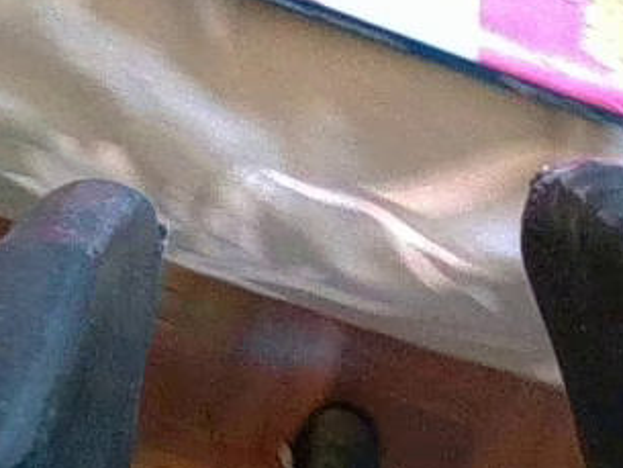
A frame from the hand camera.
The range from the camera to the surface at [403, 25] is 20.1 cm.
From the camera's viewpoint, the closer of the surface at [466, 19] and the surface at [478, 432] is the surface at [466, 19].
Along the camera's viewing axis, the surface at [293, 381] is 66.8 cm out.
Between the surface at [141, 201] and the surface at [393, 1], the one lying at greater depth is the surface at [393, 1].
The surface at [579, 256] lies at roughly 8.5 cm from the camera.
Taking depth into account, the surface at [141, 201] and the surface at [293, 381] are 58.8 cm apart.
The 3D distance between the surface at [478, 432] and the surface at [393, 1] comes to 52.0 cm.
